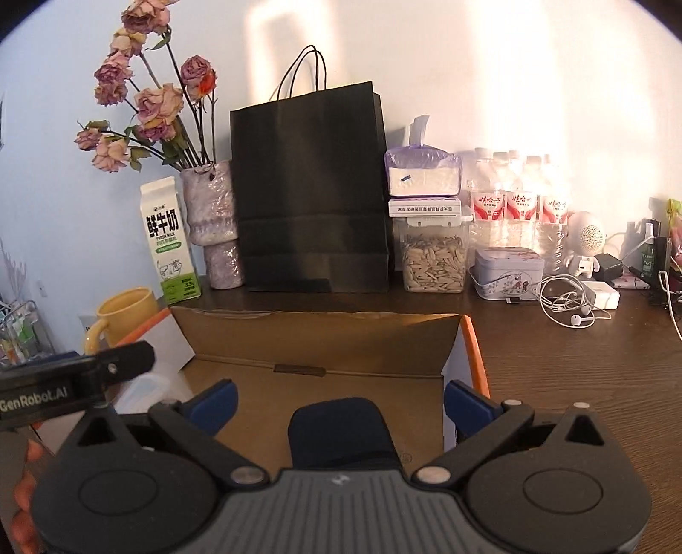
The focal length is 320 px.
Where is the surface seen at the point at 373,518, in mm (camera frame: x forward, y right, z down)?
(44, 5, 35)

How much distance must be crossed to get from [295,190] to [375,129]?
0.530ft

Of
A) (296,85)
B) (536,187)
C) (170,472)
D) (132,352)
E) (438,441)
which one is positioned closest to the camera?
(170,472)

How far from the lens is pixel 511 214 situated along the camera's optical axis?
463 mm

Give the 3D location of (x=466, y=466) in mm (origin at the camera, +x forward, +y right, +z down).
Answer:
(58, 26, 34)

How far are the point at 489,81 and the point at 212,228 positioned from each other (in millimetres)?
567

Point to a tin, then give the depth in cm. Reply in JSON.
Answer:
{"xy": [508, 273], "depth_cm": 42.3}

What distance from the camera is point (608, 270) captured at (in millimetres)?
435

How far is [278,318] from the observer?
0.309 metres

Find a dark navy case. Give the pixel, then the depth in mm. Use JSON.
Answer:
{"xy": [341, 434], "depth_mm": 212}

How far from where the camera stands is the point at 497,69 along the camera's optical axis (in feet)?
1.273

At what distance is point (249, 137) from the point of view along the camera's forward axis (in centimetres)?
45.5

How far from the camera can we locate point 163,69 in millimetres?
504

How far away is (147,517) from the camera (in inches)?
1.47

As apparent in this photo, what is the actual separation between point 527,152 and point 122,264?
1.066 meters

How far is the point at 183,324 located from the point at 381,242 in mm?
301

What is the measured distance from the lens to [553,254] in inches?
18.74

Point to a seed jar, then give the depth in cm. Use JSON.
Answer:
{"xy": [433, 255], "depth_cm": 45.5}

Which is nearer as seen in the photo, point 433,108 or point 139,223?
point 433,108

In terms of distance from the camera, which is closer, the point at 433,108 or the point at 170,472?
the point at 170,472
